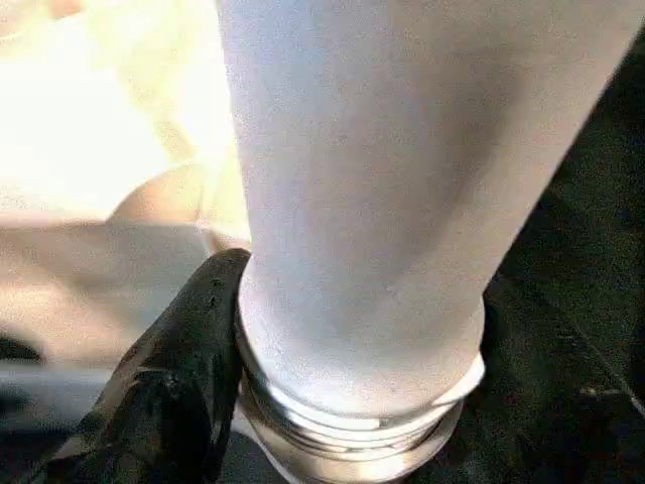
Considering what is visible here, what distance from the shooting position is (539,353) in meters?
0.069

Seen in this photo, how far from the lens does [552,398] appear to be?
6.5 centimetres

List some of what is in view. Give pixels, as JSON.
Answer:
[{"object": "threaded collar", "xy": [355, 438]}]

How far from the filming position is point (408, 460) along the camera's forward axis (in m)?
0.077

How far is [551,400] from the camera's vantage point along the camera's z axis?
0.212 feet

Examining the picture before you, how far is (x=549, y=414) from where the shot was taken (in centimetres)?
6.4

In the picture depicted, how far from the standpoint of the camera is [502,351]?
0.073 metres
